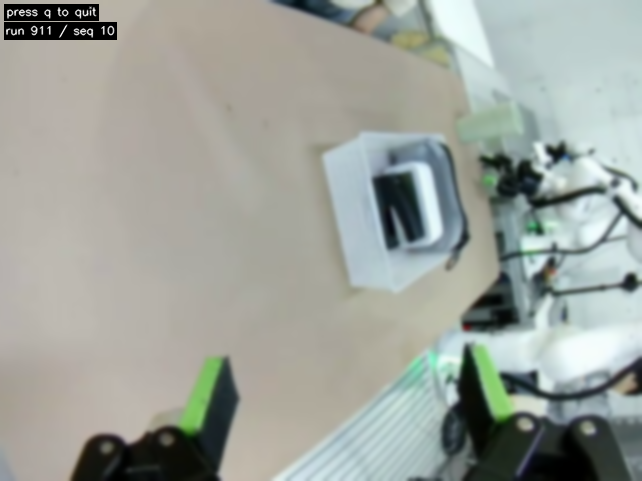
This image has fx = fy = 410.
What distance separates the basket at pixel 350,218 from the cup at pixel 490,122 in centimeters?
~59.2 centimetres
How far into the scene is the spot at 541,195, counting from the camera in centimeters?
~102.3 centimetres
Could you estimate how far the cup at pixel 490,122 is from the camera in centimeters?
~93.2 centimetres
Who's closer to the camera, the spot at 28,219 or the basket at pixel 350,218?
The spot at 28,219
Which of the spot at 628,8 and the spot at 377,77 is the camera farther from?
The spot at 628,8
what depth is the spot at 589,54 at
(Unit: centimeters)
~223.0 centimetres
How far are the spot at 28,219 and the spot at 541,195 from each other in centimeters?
~112.6 centimetres
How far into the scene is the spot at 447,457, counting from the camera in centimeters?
~112.1 centimetres
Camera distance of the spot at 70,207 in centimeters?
~30.5 centimetres
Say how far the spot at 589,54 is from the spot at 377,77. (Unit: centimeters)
~250.1 centimetres
